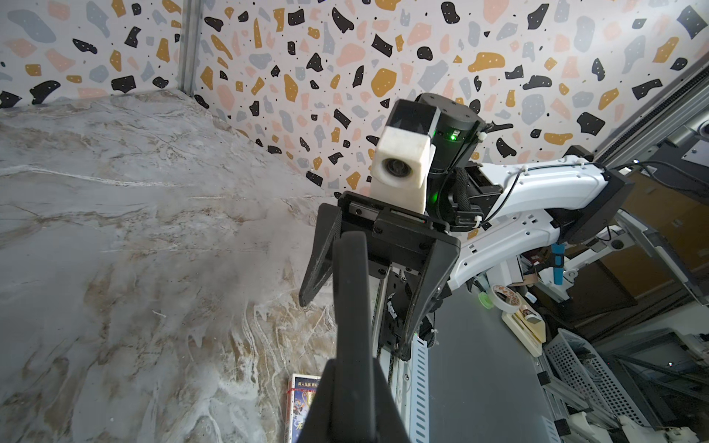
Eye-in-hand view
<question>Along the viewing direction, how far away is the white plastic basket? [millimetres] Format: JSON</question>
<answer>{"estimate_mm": 945}</answer>
